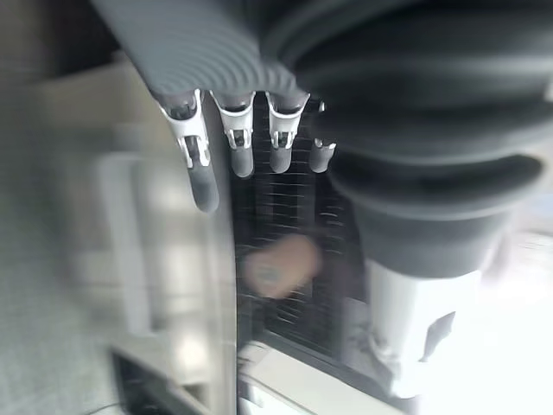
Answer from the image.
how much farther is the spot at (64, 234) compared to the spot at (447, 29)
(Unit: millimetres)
579
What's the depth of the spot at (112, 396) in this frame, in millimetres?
791
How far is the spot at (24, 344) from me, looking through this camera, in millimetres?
595
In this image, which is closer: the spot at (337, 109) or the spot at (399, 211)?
spot at (337, 109)
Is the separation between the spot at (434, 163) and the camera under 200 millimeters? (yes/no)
Yes.
